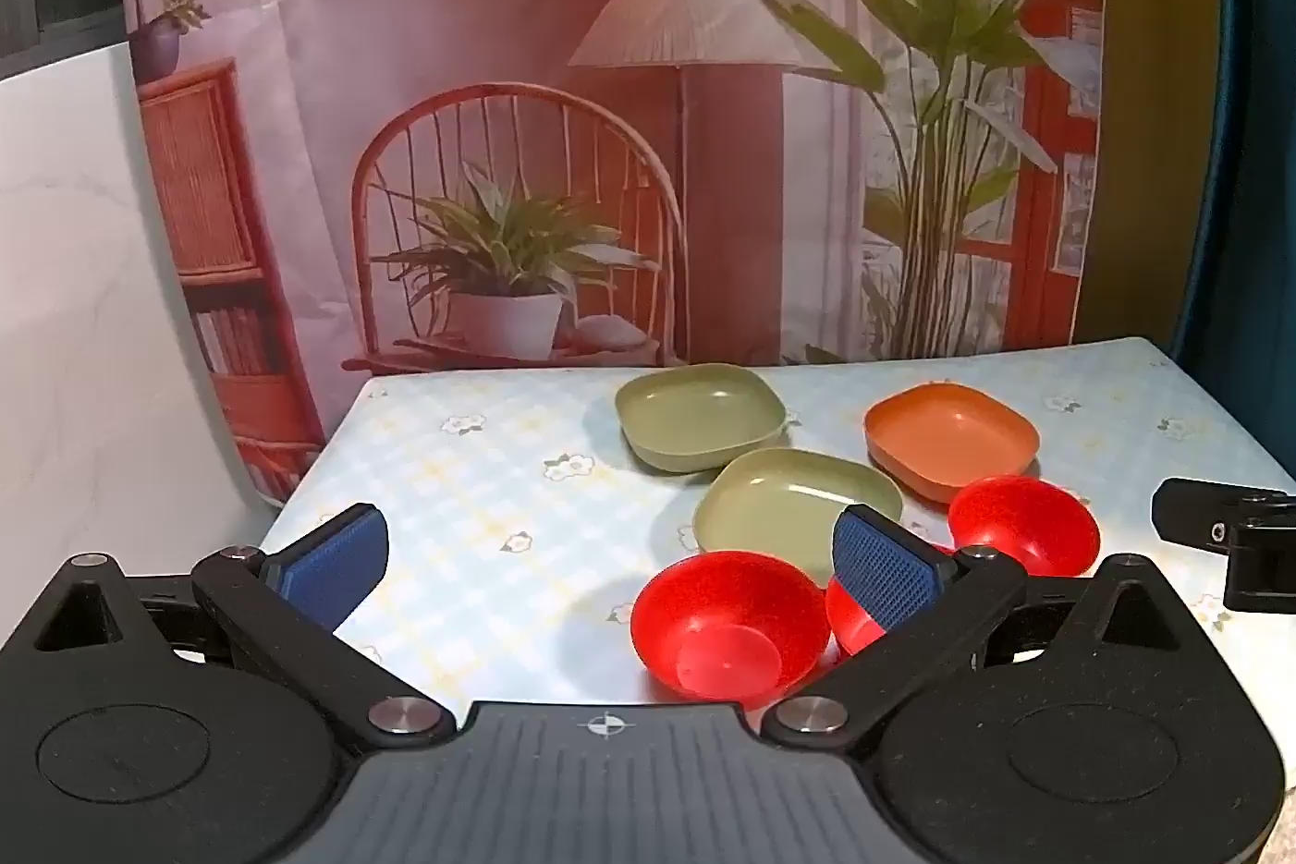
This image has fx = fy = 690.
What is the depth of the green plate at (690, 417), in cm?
63.1
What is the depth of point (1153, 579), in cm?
7.2
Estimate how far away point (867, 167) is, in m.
0.702
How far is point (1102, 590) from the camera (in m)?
0.073
